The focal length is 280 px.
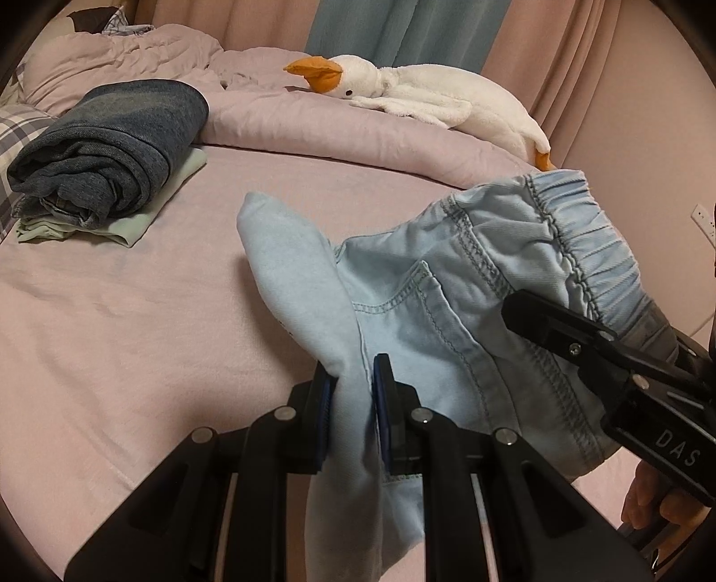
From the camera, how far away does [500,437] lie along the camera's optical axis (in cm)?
6.4

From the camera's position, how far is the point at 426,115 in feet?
1.457

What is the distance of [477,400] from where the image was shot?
0.397 ft

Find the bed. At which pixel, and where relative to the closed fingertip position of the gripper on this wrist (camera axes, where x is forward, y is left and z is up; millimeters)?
(134,314), offset (16, 155, 22)

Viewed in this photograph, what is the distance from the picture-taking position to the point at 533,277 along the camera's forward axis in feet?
0.318

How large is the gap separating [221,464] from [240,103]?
41.4 centimetres

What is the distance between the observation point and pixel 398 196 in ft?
1.142

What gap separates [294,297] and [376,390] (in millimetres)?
51

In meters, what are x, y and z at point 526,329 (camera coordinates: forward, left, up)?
(0.095, -0.067, -0.014)

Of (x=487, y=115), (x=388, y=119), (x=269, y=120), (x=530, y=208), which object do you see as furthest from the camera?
(x=487, y=115)

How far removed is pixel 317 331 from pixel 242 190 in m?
0.234

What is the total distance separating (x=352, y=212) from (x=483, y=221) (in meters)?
0.194

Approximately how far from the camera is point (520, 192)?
106 mm

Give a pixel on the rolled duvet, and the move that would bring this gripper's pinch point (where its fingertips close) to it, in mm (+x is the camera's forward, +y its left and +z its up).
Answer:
(358, 139), offset (223, -1, 258)

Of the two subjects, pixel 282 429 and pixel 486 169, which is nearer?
pixel 282 429

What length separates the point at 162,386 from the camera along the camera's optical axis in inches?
4.93

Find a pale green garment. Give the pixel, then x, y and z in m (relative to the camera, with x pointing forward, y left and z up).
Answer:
[148, 220], at (0.197, 0.196, 0.070)

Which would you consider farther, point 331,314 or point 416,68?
point 416,68

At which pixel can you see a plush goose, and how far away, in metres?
[416, 94], 0.499 metres

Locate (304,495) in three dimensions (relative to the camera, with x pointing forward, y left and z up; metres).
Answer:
(0.113, 0.027, -0.103)

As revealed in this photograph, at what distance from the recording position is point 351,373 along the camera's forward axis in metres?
0.107
